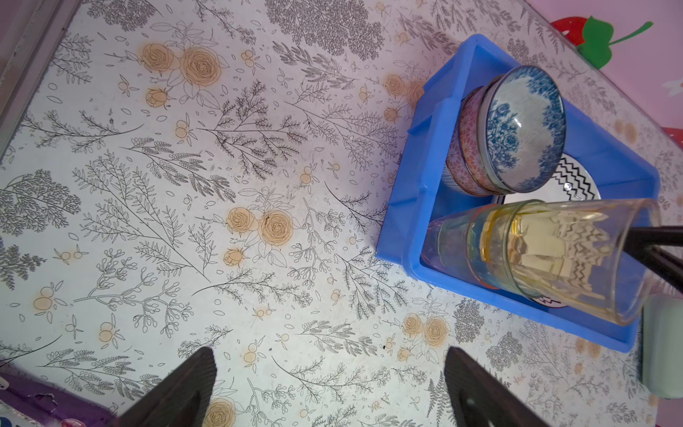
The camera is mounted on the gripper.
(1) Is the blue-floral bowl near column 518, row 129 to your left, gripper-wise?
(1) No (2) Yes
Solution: (1)
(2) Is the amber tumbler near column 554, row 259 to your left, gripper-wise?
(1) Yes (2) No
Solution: (2)
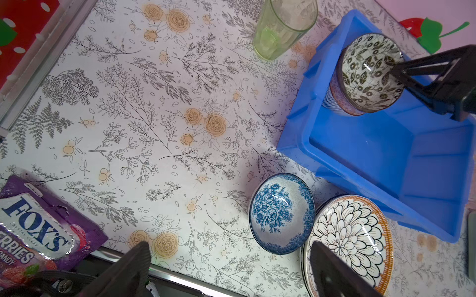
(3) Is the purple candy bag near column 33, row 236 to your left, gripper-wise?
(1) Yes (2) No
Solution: (1)
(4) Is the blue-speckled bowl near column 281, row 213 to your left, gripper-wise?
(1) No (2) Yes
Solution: (1)
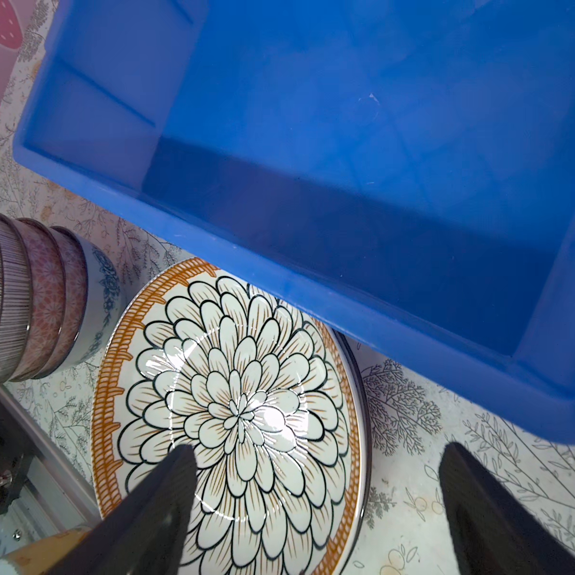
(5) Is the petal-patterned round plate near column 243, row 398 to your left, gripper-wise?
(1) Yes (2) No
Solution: (1)
